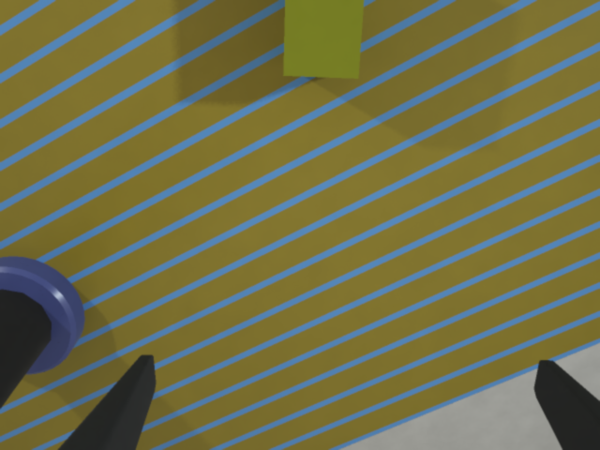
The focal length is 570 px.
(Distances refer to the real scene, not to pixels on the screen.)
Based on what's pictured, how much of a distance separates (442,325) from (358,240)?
96mm

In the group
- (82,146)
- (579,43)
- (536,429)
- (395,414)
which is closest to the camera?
(579,43)

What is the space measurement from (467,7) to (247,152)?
0.538ft

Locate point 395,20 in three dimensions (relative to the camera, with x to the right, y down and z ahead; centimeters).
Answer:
(5.8, -12.6, 35.2)

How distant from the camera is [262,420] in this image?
1.526 ft

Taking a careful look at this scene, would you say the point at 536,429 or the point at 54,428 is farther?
the point at 536,429

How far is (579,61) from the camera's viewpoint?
0.360 metres

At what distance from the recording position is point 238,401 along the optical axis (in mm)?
459

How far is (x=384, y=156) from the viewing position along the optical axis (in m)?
0.383

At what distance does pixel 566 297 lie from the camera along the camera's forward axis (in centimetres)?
42.1

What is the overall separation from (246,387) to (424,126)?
0.243m

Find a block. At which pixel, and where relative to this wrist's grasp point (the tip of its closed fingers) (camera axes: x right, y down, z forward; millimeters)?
(322, 37), offset (3, -131, 189)

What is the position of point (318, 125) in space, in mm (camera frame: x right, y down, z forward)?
(12, -65, 376)

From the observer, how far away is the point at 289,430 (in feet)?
1.538

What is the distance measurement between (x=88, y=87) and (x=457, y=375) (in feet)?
1.115

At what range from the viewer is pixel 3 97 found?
0.372m

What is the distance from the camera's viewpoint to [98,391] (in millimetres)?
456

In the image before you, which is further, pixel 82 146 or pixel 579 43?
pixel 82 146
